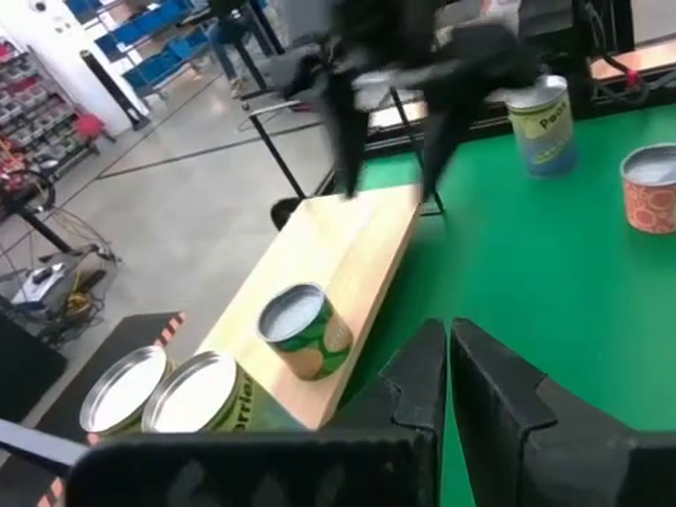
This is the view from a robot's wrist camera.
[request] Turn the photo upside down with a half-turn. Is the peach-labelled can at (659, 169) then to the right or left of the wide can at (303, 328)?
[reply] left
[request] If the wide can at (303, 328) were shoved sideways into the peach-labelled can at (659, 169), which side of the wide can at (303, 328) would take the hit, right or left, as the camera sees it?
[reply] right
